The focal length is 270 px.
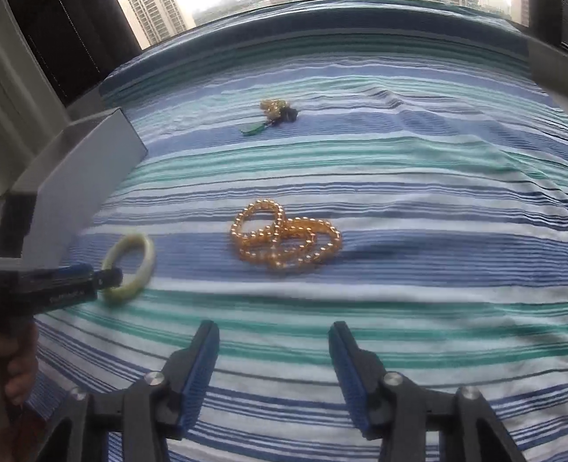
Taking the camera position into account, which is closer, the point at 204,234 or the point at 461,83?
the point at 204,234

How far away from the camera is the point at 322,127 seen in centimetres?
32.4

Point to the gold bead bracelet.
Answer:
(286, 238)

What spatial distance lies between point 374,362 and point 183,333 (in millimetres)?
160

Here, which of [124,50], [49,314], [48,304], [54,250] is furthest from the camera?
[124,50]

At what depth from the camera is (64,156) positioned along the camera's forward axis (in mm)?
473

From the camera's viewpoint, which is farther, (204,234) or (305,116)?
(305,116)

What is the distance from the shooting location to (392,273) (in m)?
0.19

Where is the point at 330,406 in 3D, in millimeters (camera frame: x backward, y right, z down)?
(-140, 30, 108)

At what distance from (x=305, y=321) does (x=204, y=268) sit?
10.0 cm

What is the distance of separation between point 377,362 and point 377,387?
0.01 meters

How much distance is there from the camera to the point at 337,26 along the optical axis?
18.31 inches

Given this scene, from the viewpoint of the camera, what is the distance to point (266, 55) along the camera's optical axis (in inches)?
21.13

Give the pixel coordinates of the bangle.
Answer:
(131,267)

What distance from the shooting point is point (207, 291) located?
21.2cm

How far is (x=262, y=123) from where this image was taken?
13.76 inches

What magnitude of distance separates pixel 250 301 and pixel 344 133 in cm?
22.7

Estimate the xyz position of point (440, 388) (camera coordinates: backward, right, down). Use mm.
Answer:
(-129, 102, 97)

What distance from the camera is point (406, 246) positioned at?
0.20 metres
